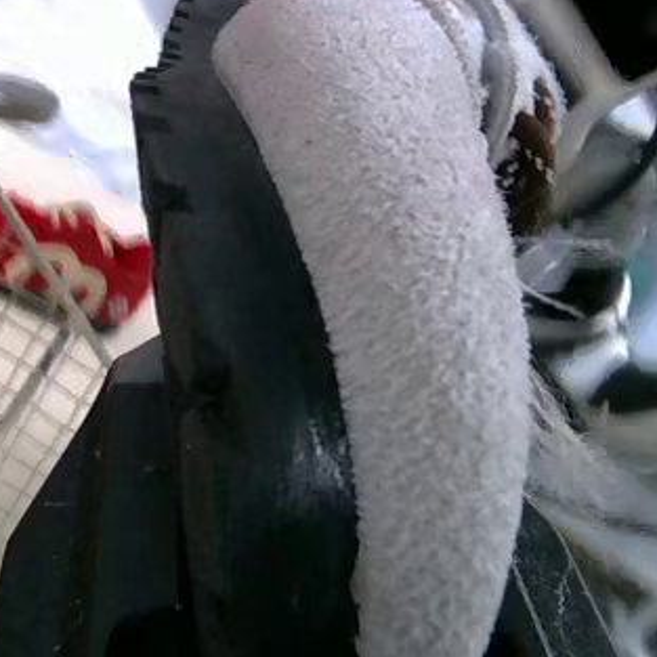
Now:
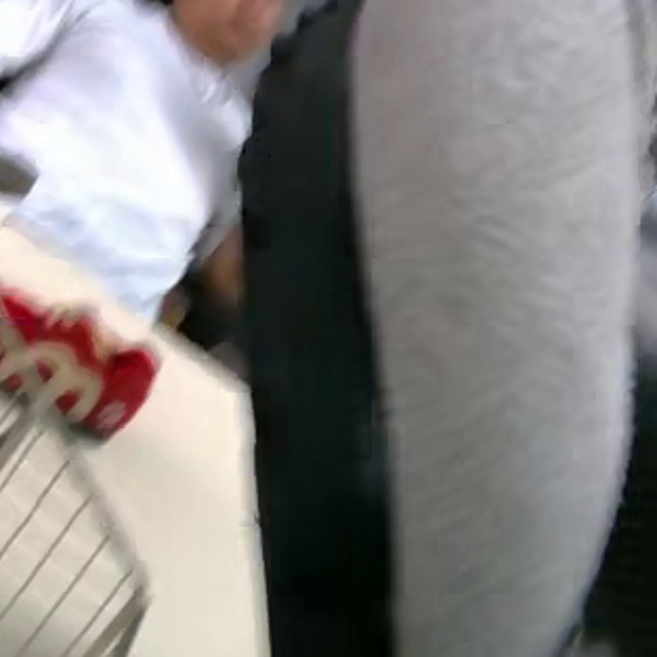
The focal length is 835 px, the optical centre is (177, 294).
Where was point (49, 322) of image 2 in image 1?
[54, 223]
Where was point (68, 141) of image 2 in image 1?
[38, 28]
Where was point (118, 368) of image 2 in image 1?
[118, 263]
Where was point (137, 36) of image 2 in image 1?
out of view
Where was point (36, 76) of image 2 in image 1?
out of view
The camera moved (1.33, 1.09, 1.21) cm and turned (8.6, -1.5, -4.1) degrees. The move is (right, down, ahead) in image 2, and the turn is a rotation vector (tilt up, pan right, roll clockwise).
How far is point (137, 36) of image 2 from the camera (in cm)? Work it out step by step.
Match in image 1: out of view, so can't triangulate
Depth by eye: about 110.3 cm
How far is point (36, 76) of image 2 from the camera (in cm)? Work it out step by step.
Match in image 1: out of view, so can't triangulate
Depth by eye: about 107.4 cm
